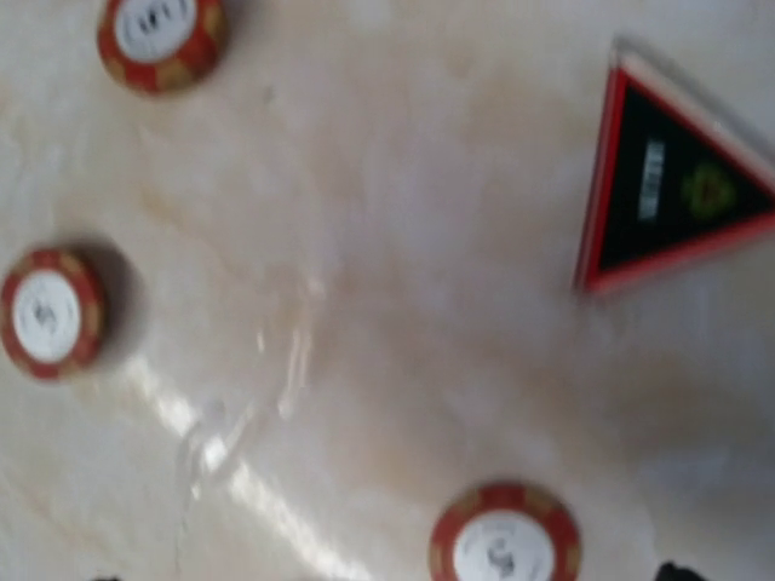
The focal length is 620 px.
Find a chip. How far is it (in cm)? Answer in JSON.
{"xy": [506, 531], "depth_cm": 15.3}
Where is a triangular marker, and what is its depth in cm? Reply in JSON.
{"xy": [684, 178], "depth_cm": 14.3}
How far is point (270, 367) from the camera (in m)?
0.168
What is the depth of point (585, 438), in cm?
15.1
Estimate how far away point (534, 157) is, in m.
0.156
